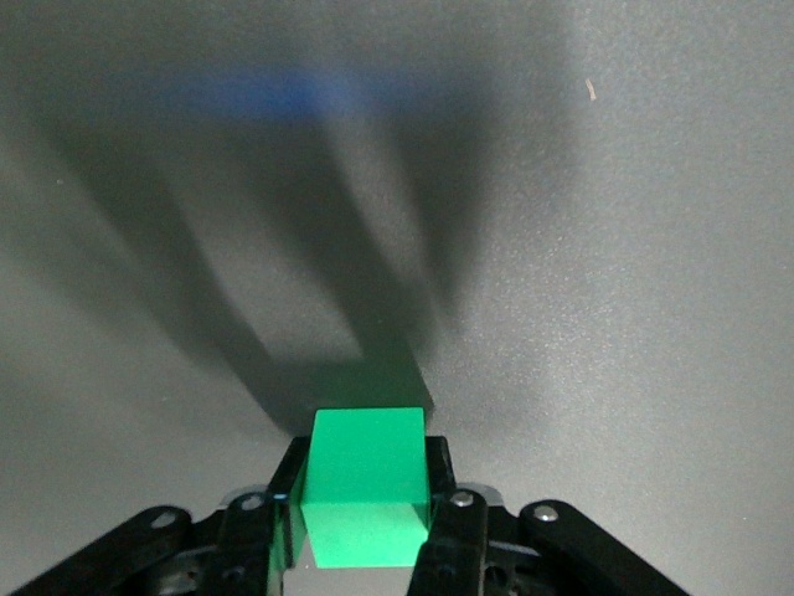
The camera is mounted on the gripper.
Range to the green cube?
12.8 centimetres
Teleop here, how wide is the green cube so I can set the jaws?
3.4 centimetres
